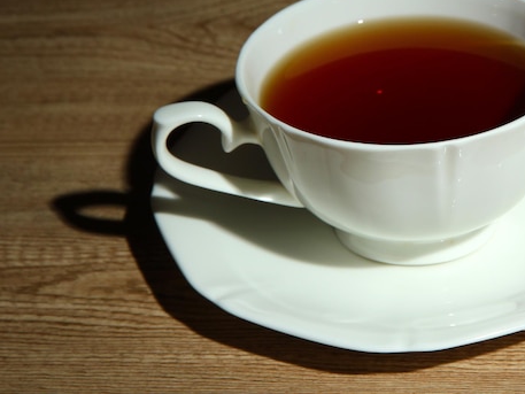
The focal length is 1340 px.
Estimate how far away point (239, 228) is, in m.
0.407
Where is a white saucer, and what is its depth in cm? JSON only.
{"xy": [447, 296], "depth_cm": 37.5}
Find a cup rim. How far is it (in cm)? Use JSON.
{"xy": [412, 145], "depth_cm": 35.2}
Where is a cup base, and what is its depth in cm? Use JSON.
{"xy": [415, 248], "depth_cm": 38.9}
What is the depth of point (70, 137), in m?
0.483
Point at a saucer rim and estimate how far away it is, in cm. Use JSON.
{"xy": [437, 340], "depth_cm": 35.0}
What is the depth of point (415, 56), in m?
0.434
